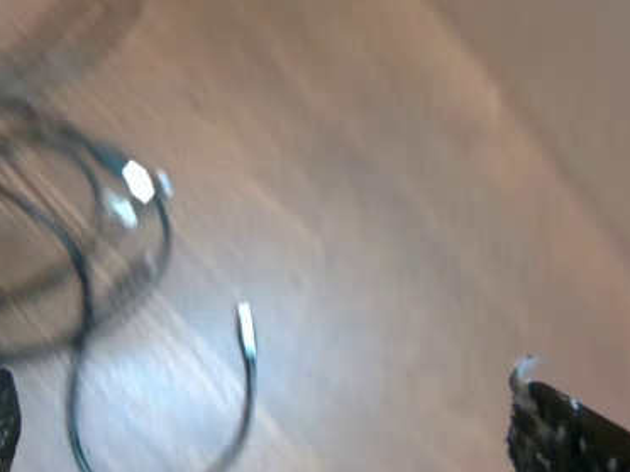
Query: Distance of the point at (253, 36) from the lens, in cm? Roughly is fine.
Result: around 45 cm
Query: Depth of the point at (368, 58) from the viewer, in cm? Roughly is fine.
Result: around 49 cm
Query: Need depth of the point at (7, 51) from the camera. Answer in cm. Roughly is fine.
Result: around 37 cm
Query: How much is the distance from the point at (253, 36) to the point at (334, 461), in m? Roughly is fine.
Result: around 0.35 m
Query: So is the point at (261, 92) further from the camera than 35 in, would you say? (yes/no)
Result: no
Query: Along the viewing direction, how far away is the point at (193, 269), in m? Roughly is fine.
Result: around 0.40 m
